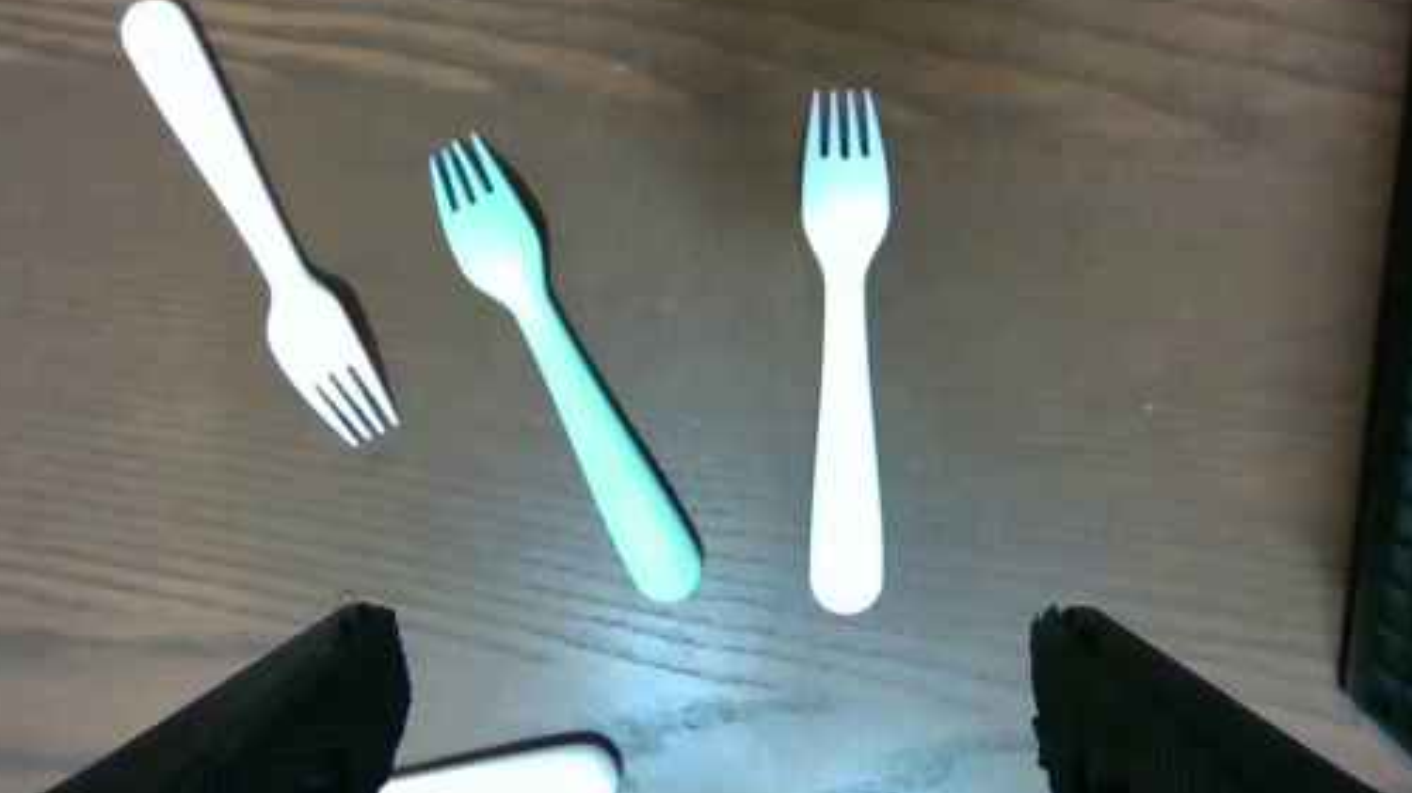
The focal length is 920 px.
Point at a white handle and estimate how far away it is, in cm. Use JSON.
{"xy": [165, 46], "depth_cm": 29.4}
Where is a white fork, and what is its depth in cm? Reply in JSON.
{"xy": [314, 342], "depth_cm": 28.7}
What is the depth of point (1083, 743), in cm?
8.5
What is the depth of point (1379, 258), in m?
0.28
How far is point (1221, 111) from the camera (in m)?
0.28
